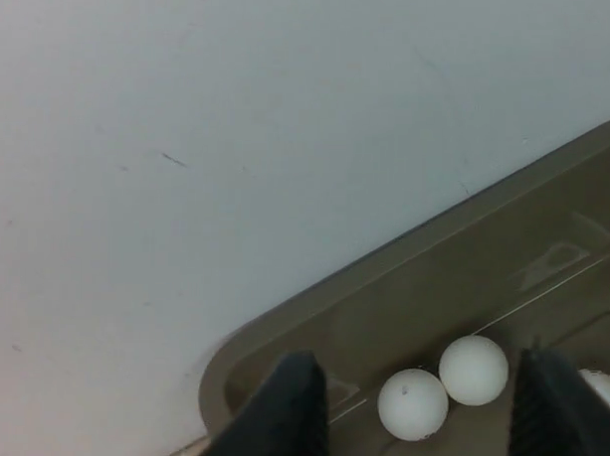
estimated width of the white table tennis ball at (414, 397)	0.039 m
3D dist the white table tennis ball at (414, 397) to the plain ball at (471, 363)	0.038 m
